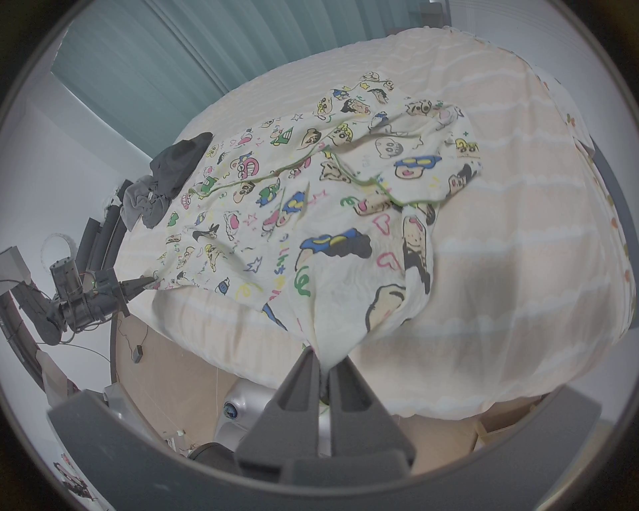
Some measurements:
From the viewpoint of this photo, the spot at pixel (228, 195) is 11.4 inches away.
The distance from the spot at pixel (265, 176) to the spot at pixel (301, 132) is 3.9 inches.
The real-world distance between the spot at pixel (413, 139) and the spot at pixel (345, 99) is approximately 6.8 inches.
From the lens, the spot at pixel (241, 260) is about 8.8 inches away.
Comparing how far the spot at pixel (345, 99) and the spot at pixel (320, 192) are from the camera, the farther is the spot at pixel (345, 99).
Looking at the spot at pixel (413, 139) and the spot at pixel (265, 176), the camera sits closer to the spot at pixel (413, 139).
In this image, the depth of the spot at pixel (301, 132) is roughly 10.1 inches.
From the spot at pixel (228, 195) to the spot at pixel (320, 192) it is 7.5 inches.
